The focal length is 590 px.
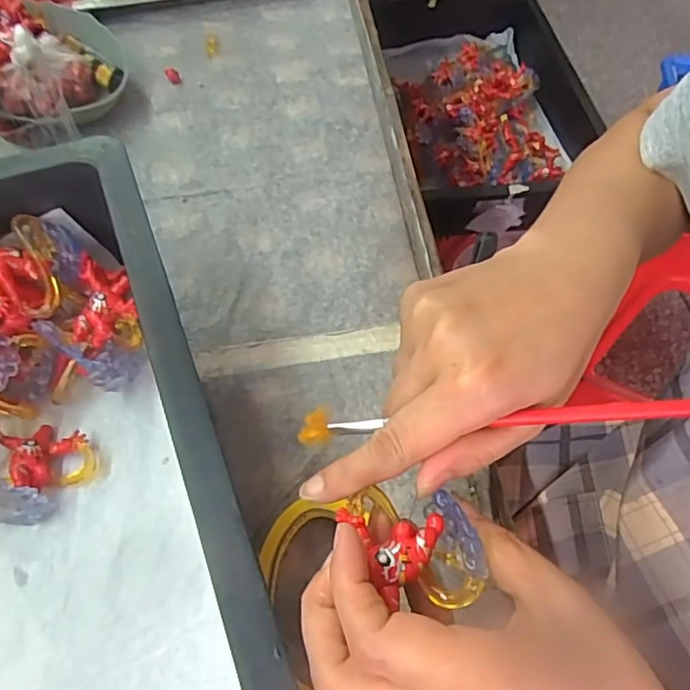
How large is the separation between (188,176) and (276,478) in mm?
244

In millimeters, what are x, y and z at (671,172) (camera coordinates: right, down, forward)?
(172, -90, 306)

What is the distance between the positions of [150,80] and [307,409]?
0.331 meters

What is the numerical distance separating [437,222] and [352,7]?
25.6cm

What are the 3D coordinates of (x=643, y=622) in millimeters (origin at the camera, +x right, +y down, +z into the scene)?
(142, 132, 268)

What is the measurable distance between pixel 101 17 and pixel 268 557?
0.486 m

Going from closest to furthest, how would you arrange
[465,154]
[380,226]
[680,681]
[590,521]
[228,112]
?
[680,681] → [590,521] → [380,226] → [228,112] → [465,154]

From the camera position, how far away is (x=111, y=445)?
0.325 meters

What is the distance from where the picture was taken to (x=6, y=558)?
0.952ft

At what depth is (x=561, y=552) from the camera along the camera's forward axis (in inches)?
14.01

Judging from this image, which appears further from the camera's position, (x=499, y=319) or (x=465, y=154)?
(x=465, y=154)

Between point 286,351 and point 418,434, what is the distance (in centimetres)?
16.7

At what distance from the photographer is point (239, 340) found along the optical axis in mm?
366

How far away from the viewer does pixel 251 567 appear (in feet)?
0.675

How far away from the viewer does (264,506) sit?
1.024ft

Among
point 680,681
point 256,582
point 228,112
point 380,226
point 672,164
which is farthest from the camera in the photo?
point 228,112

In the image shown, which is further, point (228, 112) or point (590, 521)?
point (228, 112)

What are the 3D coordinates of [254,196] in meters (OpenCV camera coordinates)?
(-0.064, -0.106, 0.432)

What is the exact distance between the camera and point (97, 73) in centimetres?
46.9

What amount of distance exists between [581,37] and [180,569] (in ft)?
6.135

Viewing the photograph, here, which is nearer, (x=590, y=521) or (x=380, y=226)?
(x=590, y=521)

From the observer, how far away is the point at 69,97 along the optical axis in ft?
1.537

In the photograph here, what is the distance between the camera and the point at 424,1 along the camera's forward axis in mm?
906
